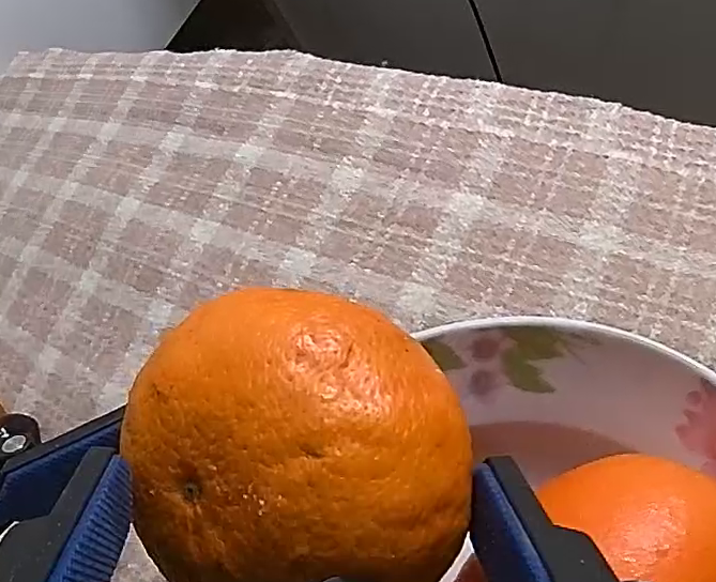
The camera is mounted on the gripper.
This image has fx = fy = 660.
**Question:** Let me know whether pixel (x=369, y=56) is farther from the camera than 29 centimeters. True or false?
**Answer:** True.

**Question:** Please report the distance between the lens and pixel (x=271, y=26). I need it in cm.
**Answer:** 70.8 centimeters.

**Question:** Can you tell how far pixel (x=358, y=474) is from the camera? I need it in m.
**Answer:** 0.101 meters.

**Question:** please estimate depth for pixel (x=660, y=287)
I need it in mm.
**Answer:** 190 millimeters.

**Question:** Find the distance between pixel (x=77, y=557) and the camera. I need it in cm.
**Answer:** 8.2 centimeters.

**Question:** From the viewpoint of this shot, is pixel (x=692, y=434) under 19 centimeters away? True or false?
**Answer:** True.

